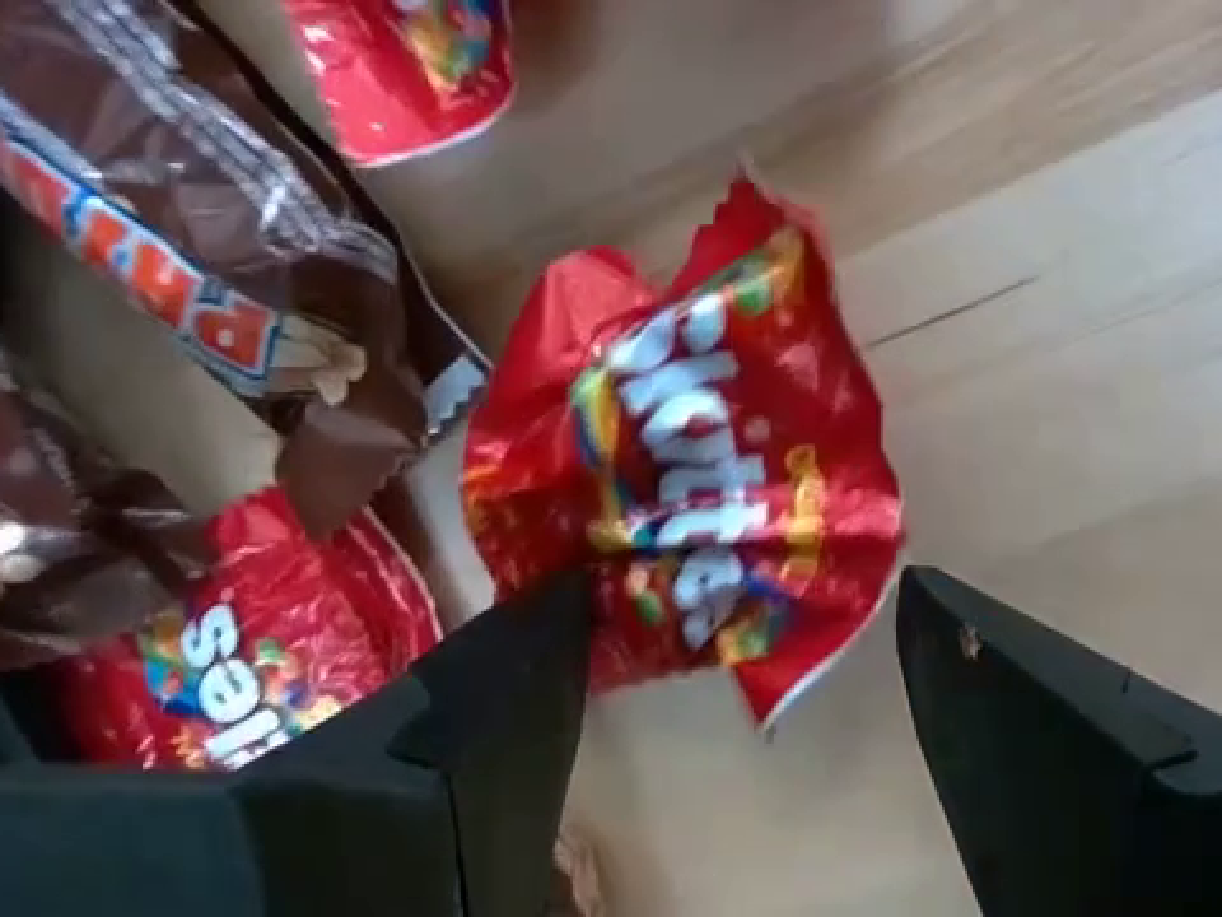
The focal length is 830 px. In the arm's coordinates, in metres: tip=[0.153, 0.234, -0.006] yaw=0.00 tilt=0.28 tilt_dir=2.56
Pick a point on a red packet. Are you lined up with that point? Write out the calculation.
Red packet: pixel (686, 472)
Spot straight below the gripper: (753, 609)
Offset right in the image ≈ -0.005 m
Offset up in the image ≈ 0.022 m
Image right, in the arm's axes = (cos(yaw), sin(yaw)) = (cos(0.00), sin(0.00)) = (1.000, 0.000)
Image up, in the arm's axes = (-sin(yaw), cos(yaw)) = (0.000, 1.000)
Move = offset right · image right + offset up · image up = -0.005 · (1.000, 0.000) + 0.022 · (0.000, 1.000) = (-0.005, 0.022) m
Goal = tip + move = (0.153, 0.234) + (-0.005, 0.022) = (0.148, 0.256) m
Length of the move = √((-0.005)² + 0.022²) = 0.023 m
Lined up (within 0.02 m)? 0.023 ≥ 0.02, so no
